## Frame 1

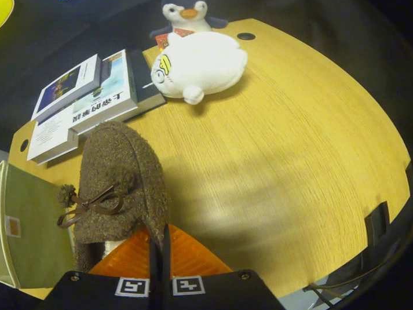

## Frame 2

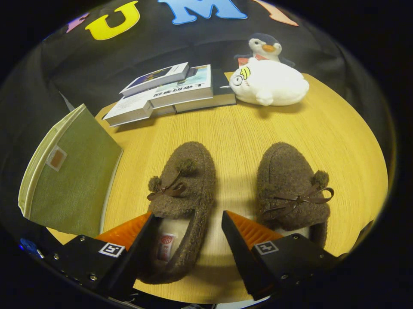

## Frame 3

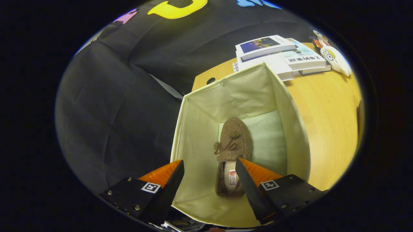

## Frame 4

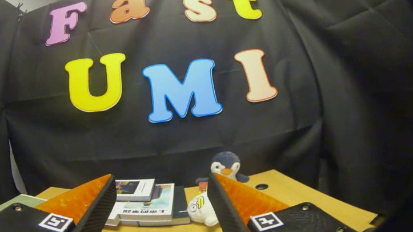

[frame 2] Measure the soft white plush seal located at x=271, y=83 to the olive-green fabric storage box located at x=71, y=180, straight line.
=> roughly 44.4 centimetres
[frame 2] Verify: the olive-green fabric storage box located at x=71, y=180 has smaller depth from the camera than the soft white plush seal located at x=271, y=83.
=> yes
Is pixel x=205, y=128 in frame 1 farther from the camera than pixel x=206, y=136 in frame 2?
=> yes
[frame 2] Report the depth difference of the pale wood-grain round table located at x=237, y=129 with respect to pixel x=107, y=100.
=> roughly -38.3 centimetres
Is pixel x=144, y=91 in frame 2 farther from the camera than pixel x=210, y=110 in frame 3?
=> yes
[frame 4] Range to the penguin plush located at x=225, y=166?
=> roughly 60.4 centimetres
